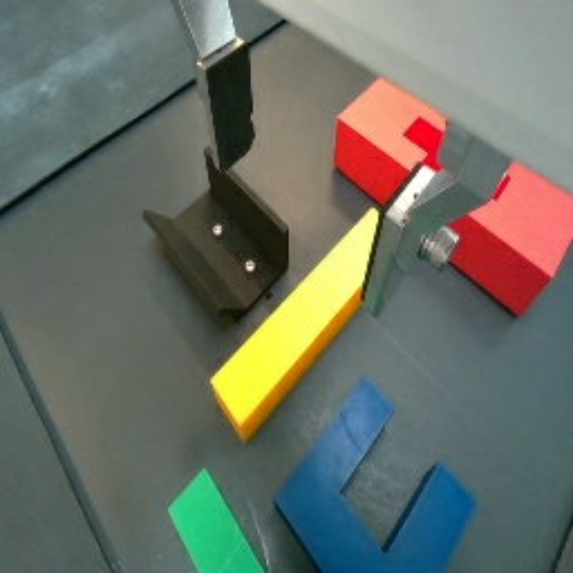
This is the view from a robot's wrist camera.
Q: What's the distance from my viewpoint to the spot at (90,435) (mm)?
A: Maybe 288 millimetres.
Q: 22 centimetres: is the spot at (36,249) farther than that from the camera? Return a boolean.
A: true
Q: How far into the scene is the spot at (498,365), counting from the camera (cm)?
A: Close to 31.2 centimetres.
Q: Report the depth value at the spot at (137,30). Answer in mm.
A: About 452 millimetres from the camera.
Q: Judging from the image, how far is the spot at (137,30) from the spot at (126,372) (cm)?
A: About 34.3 centimetres apart.
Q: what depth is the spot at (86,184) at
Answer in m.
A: Maybe 0.411 metres.
